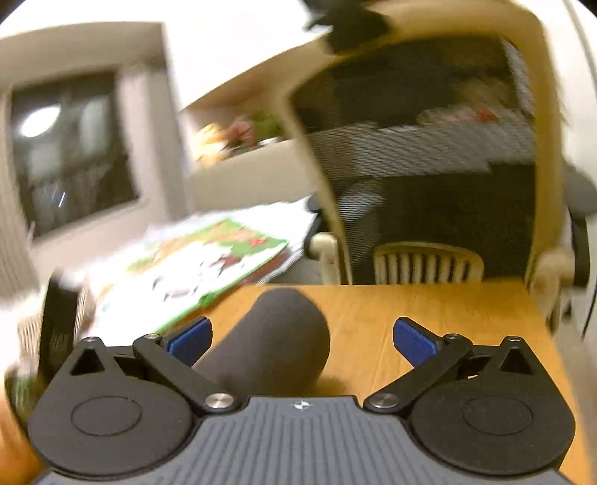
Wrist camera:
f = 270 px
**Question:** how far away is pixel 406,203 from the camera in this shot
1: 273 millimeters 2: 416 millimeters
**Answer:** 2: 416 millimeters

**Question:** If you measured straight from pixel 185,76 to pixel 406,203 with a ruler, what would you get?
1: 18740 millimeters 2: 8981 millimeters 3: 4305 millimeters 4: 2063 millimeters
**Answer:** 4: 2063 millimeters

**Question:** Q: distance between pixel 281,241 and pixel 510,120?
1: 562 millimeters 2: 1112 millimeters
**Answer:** 1: 562 millimeters

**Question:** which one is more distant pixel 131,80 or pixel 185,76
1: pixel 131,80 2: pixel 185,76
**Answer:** 1: pixel 131,80

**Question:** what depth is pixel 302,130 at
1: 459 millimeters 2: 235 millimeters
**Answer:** 1: 459 millimeters

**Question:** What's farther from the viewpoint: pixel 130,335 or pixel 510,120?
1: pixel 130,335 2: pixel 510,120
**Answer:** 1: pixel 130,335

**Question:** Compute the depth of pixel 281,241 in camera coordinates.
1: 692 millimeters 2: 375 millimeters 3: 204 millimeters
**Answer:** 1: 692 millimeters

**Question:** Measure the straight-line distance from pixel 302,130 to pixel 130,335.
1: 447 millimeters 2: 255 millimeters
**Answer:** 1: 447 millimeters

